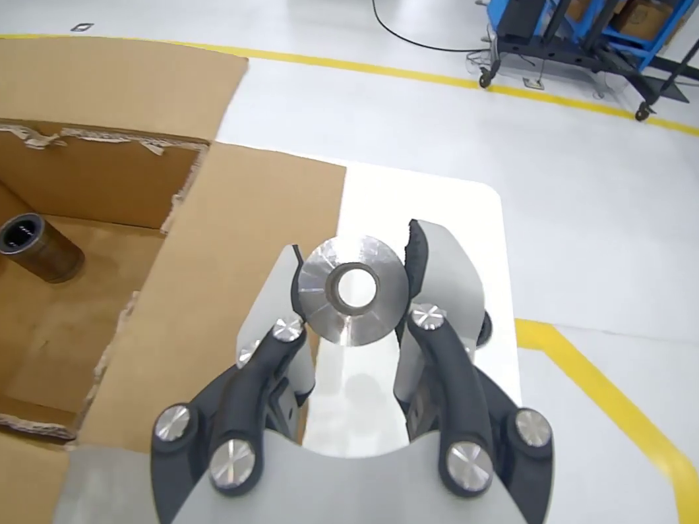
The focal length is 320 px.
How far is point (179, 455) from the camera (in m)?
0.061
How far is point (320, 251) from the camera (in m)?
0.112
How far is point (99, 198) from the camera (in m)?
0.345
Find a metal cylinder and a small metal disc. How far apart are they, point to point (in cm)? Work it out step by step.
Metal cylinder: at (28, 240), depth ≈ 29.6 cm
Small metal disc: at (341, 322), depth ≈ 10.5 cm
Difference in the image plane ≈ 33.1 cm
Depth difference = 29.6 - 10.5 = 19.1 cm
Total distance = √(difference in the image plane² + depth difference²) = √(33.1² + 19.1²) = 38.2 cm
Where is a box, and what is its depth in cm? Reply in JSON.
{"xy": [643, 18], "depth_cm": 186.7}
